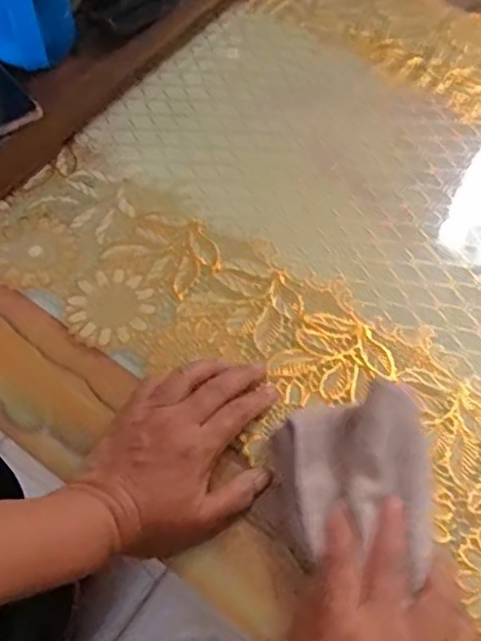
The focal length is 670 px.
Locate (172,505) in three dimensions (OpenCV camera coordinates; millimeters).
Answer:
(-44, 118, 435)

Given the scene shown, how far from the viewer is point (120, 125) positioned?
24.76 inches

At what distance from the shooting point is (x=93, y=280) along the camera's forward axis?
55.5 centimetres

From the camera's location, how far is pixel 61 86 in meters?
0.571

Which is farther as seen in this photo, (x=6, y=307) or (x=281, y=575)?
(x=6, y=307)

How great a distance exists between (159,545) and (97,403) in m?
0.118

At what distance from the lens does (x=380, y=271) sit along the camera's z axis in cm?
57.9

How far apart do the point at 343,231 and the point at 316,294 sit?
0.073 metres

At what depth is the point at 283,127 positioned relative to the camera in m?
0.660

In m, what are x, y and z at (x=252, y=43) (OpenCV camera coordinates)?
(0.013, -0.306, 0.730)

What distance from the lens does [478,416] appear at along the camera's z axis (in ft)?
1.692

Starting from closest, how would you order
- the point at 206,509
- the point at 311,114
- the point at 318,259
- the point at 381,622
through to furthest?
the point at 381,622 → the point at 206,509 → the point at 318,259 → the point at 311,114

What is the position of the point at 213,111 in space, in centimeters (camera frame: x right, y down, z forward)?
(-2.7, -20.9, 66.3)

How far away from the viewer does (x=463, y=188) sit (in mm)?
616

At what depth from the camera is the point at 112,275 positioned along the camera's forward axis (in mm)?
558

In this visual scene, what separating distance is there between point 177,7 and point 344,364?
1.267ft

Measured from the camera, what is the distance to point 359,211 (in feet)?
1.996

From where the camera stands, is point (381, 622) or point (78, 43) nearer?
point (381, 622)

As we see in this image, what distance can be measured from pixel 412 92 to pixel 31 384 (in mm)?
471

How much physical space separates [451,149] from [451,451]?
0.986 ft

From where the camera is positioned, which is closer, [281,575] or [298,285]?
[281,575]

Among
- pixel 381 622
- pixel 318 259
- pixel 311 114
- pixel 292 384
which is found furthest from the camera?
pixel 311 114

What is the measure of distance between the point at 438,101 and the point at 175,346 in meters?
0.381
